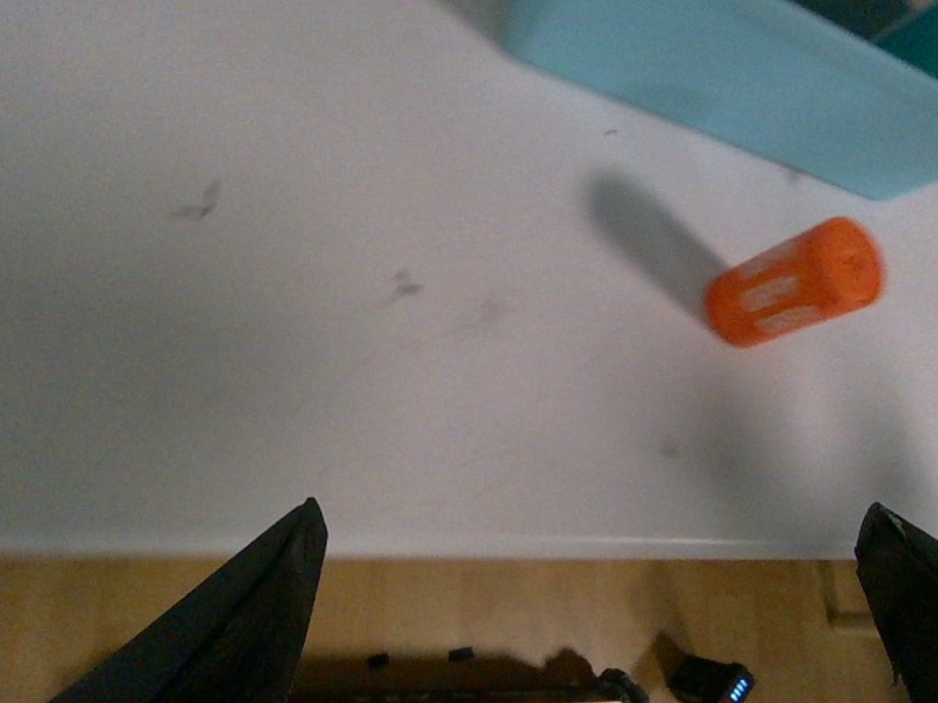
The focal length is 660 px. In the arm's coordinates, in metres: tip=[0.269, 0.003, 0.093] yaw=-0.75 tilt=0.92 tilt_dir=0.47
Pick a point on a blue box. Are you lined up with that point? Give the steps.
Blue box: pixel (910, 112)
Where the gripper would land if lowered vertically: (343, 554)
Offset right in the picture ≈ 0.257 m
Offset up in the picture ≈ 0.232 m
Picture right, in the arm's axes = (cos(yaw), sin(yaw)) = (cos(-0.75), sin(-0.75)) = (0.732, -0.682)
Picture up, in the arm's axes = (-sin(yaw), cos(yaw)) = (0.682, 0.732)
Move = offset right * picture right + offset up * picture up = 0.257 * (0.732, -0.682) + 0.232 * (0.682, 0.732) = (0.346, -0.005) m
Goal = tip + move = (0.269, 0.003) + (0.346, -0.005) = (0.615, -0.002) m
Distance to move = sqrt(0.346^2 + (-0.005)^2) = 0.346 m
Lined up (within 0.02 m)? 0.346 >= 0.02, so no
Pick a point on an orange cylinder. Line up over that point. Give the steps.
Orange cylinder: pixel (823, 273)
Where the gripper would land if lowered vertically: (343, 554)
Offset right in the picture ≈ 0.184 m
Offset up in the picture ≈ 0.125 m
Picture right, in the arm's axes = (cos(yaw), sin(yaw)) = (cos(-0.75), sin(-0.75)) = (0.732, -0.682)
Picture up, in the arm's axes = (-sin(yaw), cos(yaw)) = (0.682, 0.732)
Move = offset right * picture right + offset up * picture up = 0.184 * (0.732, -0.682) + 0.125 * (0.682, 0.732) = (0.220, -0.034) m
Goal = tip + move = (0.269, 0.003) + (0.220, -0.034) = (0.489, -0.031) m
Distance to move = sqrt(0.220^2 + (-0.034)^2) = 0.223 m
Already lined up (within 0.02 m)? 0.223 >= 0.02, so no
